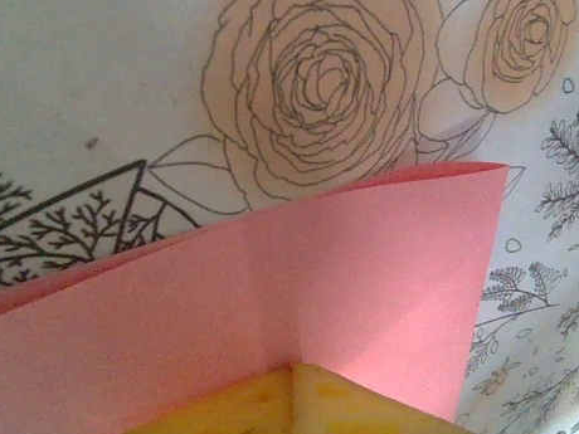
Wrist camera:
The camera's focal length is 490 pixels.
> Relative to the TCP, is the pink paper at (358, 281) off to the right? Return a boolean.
True
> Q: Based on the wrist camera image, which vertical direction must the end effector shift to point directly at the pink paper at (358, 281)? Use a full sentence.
The gripper, to aim squarely at the pink paper at (358, 281), must move in the image up.
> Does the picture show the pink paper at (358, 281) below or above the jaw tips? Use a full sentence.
The pink paper at (358, 281) appears above the jaw tips in the picture.
